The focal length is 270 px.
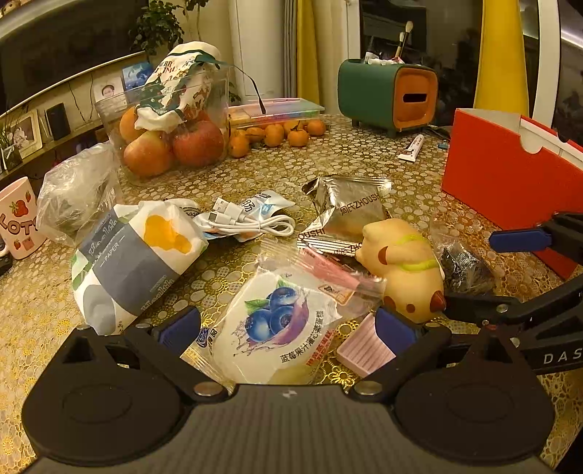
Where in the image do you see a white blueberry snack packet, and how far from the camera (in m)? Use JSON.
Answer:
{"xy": [277, 325], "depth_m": 0.129}

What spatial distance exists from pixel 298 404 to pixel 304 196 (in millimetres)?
268

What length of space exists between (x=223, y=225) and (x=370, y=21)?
1890 millimetres

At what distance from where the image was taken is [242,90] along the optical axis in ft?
4.896

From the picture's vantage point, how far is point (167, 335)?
0.316 ft

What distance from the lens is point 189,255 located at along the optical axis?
0.184 m

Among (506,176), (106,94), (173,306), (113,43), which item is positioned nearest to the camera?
(173,306)

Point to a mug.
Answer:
[18,219]

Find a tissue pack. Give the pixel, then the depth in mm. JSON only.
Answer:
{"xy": [135, 259], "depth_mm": 163}

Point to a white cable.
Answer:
(251, 222)

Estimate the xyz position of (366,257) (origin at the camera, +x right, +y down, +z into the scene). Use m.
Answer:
(0.054, 0.011, 0.183)

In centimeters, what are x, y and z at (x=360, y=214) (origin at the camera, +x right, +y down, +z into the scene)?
(5.7, -2.2, 21.3)

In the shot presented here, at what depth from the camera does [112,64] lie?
114.7 cm

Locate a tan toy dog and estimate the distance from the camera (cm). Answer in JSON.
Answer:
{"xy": [405, 270], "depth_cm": 15.8}

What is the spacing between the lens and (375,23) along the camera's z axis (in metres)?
1.322

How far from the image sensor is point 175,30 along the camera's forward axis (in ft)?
3.578

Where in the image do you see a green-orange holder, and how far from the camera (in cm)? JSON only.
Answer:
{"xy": [386, 95], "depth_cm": 40.5}

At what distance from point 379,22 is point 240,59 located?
0.987m

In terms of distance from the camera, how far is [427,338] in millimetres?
81

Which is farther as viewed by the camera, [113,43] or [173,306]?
[113,43]

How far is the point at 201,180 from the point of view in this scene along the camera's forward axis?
363mm

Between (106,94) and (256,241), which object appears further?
(106,94)

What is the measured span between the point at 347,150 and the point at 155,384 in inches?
17.03
